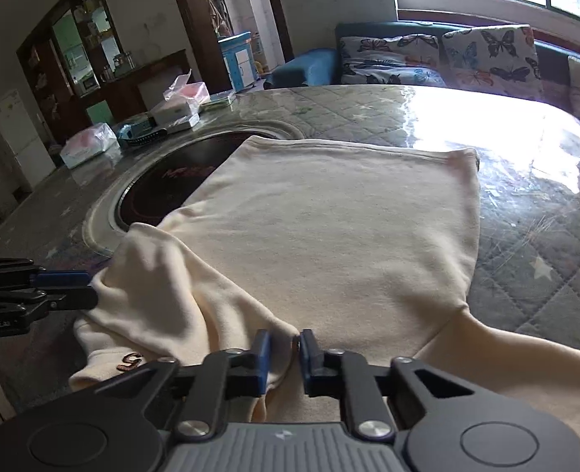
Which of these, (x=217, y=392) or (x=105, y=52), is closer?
(x=217, y=392)

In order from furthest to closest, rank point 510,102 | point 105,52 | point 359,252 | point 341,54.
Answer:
point 105,52 → point 341,54 → point 510,102 → point 359,252

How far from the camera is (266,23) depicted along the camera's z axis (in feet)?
12.68

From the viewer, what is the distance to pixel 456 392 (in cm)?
6.5

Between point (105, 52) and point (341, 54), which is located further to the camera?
point (105, 52)

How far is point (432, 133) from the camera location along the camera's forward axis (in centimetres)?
34.0

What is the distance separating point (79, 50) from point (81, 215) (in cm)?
440.9

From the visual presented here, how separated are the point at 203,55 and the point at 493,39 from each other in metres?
2.20

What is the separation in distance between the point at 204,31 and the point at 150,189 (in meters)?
2.54

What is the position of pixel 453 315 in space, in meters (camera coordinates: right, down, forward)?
(0.087, 0.040, 0.143)

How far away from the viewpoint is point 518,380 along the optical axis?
0.332 ft

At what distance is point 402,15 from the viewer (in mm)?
1700

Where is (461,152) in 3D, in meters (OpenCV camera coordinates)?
(0.173, -0.089, 0.270)

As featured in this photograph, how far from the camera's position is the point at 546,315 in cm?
14.1

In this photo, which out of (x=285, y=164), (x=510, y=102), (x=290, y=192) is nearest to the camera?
(x=290, y=192)

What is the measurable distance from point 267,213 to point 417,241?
12.9cm

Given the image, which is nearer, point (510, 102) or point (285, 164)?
point (285, 164)

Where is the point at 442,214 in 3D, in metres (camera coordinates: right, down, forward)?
(0.119, -0.019, 0.220)

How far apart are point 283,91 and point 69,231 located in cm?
47.8

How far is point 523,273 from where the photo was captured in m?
0.17

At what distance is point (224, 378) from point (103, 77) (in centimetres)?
312.4

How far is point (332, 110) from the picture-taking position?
449 mm

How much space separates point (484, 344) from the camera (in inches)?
4.38
